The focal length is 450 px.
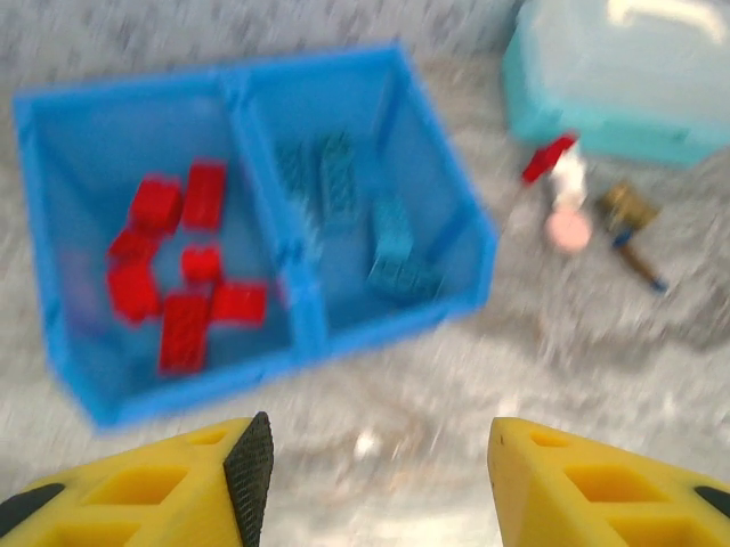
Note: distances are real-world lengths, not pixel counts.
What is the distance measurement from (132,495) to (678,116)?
1.888 ft

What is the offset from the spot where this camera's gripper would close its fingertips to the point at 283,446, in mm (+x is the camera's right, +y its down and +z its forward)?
(-72, 104, 268)

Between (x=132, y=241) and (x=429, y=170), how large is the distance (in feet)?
0.86

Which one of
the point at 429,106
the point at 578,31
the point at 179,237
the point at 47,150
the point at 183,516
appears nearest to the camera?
the point at 183,516

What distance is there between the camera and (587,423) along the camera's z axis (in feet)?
1.35

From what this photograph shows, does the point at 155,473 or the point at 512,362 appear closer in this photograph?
the point at 155,473

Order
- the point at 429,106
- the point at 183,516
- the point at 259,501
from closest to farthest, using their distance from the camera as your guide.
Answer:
the point at 183,516 → the point at 259,501 → the point at 429,106

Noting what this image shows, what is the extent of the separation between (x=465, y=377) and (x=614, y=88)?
0.32 meters

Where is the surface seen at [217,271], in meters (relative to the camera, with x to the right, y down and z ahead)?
(-0.130, -0.002, 0.379)

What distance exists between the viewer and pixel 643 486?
0.06 m

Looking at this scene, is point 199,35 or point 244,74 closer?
point 244,74

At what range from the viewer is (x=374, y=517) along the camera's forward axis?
13.89 inches

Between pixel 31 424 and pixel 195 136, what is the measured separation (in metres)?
0.26

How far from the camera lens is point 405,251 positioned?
404mm

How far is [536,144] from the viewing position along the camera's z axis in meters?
0.52

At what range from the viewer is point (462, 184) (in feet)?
1.16

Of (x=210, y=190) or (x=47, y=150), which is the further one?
(x=210, y=190)

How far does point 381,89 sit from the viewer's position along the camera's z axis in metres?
0.43

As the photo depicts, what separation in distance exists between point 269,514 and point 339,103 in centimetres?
36.0

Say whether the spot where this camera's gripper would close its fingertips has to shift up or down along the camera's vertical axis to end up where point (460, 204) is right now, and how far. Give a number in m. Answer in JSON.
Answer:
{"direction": "up", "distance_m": 0.091}

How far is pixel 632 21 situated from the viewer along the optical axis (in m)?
0.46

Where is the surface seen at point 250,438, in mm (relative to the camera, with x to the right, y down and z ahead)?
(-21, 29, 80)

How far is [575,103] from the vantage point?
1.500 ft

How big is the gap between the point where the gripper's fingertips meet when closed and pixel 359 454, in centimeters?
29.9

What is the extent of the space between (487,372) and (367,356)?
11.3cm

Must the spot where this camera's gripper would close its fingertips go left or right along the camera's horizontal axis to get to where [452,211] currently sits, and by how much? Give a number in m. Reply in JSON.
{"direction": "right", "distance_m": 0.067}

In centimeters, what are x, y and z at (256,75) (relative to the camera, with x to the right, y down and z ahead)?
(-9.2, -16.0, 35.9)
